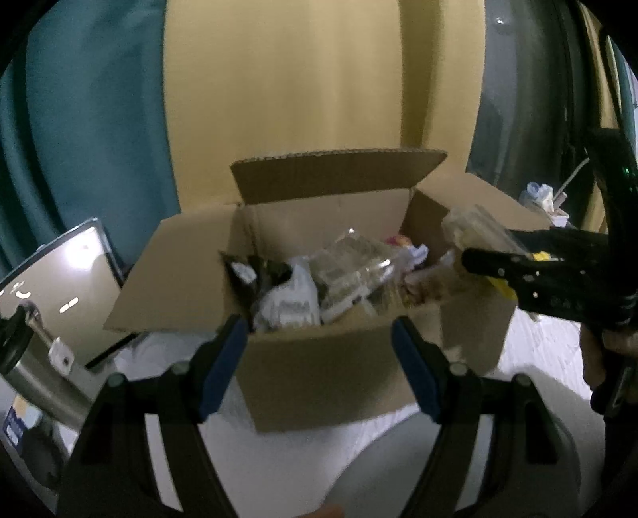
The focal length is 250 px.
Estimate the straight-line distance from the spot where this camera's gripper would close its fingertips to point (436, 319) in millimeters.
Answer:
83

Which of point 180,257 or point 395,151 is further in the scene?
point 395,151

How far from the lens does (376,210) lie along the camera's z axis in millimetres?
366

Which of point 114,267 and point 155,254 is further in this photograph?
point 114,267

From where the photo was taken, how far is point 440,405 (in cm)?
5.9

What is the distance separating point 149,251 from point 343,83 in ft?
1.04

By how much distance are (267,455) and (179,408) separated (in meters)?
0.16

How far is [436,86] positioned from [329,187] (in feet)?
0.72

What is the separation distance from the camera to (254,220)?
1.088 ft

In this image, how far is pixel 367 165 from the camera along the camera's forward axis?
0.903 ft

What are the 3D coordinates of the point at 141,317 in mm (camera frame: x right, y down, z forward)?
(-117, 40, 129)

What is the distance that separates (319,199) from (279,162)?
10.9 cm

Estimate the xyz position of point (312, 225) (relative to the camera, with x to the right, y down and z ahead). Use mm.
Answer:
(-6, -47, 355)

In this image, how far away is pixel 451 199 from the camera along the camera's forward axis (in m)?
0.30

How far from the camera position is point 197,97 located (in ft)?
0.71

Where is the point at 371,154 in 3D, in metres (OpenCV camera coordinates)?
(0.061, -0.115, 0.253)

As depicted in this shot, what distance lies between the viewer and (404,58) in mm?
263

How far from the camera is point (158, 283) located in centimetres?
16.4

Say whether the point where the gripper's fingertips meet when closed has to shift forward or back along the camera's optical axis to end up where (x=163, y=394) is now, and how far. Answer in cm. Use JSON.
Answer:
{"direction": "back", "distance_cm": 7.4}

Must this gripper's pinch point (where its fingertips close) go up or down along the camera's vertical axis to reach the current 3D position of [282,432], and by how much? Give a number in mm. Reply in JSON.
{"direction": "down", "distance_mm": 112}

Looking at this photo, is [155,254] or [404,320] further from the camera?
[155,254]

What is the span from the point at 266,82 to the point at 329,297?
9.96 inches

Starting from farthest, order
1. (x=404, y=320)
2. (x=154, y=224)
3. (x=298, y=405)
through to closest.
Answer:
(x=154, y=224) → (x=298, y=405) → (x=404, y=320)

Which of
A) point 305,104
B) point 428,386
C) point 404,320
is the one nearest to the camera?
point 428,386

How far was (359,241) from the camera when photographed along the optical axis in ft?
0.94

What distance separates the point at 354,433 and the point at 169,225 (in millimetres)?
315

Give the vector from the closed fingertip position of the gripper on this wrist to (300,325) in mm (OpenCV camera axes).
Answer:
(-13, 19, 58)
